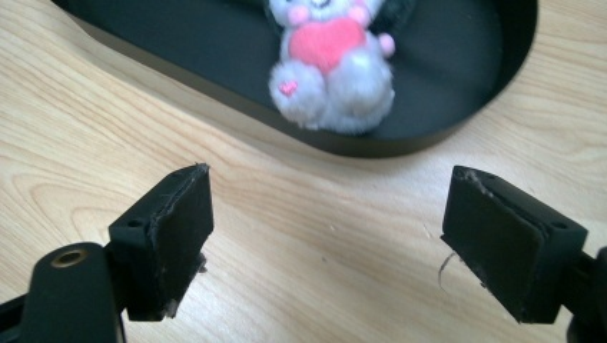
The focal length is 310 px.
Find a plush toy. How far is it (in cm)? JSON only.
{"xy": [331, 92], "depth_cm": 13.0}
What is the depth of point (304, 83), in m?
0.126
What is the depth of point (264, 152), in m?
0.170
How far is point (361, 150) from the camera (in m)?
0.154
